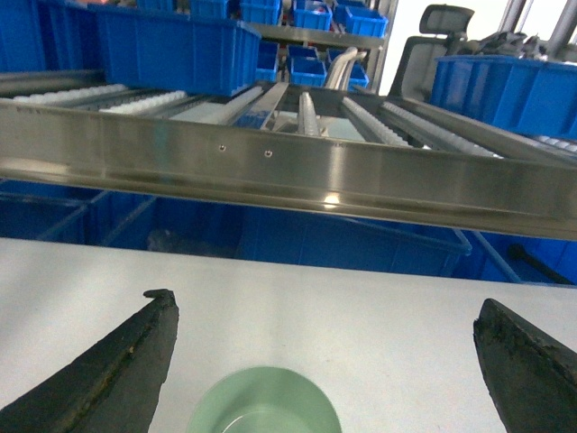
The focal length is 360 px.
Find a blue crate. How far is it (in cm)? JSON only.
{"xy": [211, 60], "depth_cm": 85.6}
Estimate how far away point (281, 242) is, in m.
0.77
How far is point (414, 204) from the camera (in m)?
0.49
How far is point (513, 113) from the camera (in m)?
0.92
